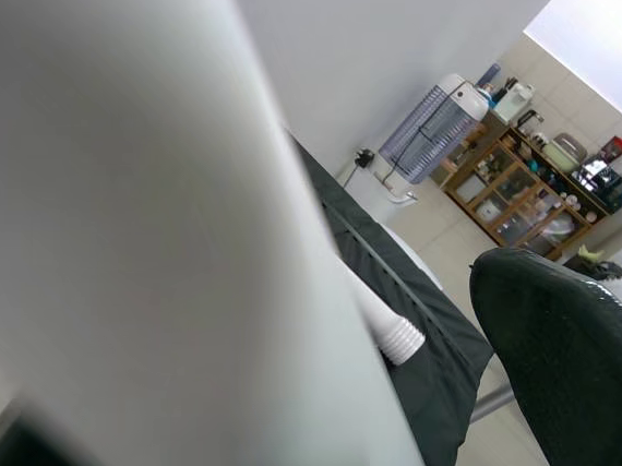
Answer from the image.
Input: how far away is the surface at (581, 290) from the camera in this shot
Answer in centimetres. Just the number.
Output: 6.9
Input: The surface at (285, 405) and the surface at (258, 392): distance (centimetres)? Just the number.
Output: 0.5
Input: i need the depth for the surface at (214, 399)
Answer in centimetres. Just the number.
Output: 7.7
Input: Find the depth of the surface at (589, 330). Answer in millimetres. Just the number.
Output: 65
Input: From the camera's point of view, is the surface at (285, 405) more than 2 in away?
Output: Yes.
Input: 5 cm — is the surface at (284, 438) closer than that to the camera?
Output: No.
